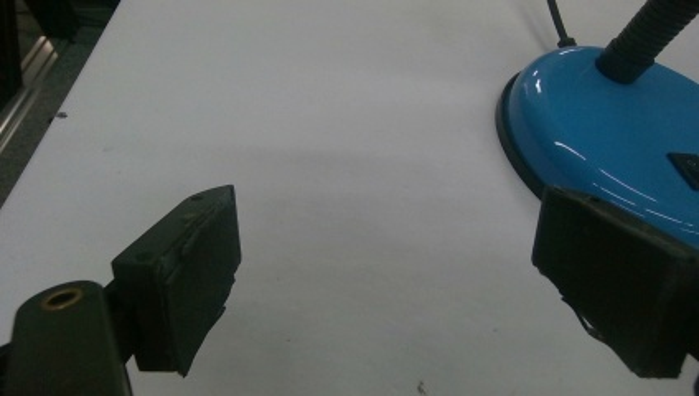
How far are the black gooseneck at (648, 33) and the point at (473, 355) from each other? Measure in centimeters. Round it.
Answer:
18cm
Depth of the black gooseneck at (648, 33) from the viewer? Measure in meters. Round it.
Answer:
0.18m
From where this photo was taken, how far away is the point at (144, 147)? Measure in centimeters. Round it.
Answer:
16cm
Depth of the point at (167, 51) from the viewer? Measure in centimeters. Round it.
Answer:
20cm
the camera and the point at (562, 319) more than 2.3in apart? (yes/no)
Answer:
yes
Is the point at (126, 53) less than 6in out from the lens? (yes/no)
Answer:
no
